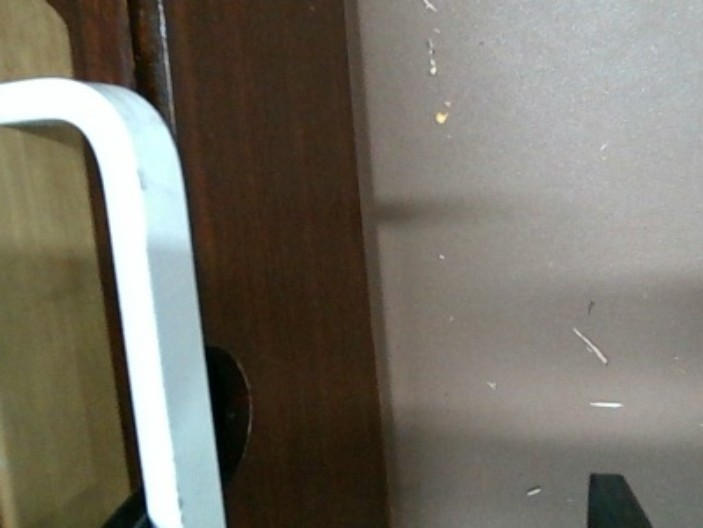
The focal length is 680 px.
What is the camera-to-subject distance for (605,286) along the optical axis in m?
0.237

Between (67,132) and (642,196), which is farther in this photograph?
(642,196)

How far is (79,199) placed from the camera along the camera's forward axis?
14.7 centimetres

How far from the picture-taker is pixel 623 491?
13.3cm

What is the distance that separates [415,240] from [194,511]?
15.5 cm

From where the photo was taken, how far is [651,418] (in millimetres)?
238

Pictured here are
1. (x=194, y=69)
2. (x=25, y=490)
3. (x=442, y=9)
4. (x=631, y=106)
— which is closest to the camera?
(x=25, y=490)

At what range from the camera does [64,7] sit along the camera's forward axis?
14.7cm

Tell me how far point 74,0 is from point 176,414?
9.0 cm

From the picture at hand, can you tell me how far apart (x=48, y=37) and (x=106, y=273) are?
0.049 m

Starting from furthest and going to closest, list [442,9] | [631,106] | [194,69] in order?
[442,9] → [631,106] → [194,69]

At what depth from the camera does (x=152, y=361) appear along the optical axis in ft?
0.411

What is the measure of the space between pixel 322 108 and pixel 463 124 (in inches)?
2.10

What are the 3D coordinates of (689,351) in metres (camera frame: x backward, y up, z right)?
(-0.228, -0.031, 0.119)

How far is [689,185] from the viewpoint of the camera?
218 millimetres

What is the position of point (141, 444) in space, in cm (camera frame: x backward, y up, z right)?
(-13.0, -3.2, -3.8)

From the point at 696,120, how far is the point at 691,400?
98mm

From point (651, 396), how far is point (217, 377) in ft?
0.506

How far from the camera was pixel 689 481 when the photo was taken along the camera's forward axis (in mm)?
236

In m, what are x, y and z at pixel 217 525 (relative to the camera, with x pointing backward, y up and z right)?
(-0.139, -0.051, -0.026)

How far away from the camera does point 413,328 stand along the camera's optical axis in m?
0.274

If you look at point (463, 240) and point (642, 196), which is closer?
point (642, 196)

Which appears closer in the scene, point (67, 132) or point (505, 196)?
point (67, 132)
